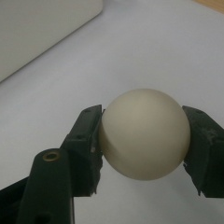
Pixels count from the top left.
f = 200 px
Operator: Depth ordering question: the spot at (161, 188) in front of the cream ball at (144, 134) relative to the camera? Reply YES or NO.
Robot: NO
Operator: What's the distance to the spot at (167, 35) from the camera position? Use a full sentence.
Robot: The spot at (167, 35) is at a depth of 28.5 cm.
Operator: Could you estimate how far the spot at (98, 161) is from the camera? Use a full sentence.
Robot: From the lens, the spot at (98, 161) is about 8.7 cm away.
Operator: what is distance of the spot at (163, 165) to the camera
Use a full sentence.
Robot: In this image, the depth of the spot at (163, 165) is roughly 8.2 cm.
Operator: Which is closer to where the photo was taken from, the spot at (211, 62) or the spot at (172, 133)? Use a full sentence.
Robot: Of the spot at (211, 62) and the spot at (172, 133), the lower depth value goes to the spot at (172, 133).
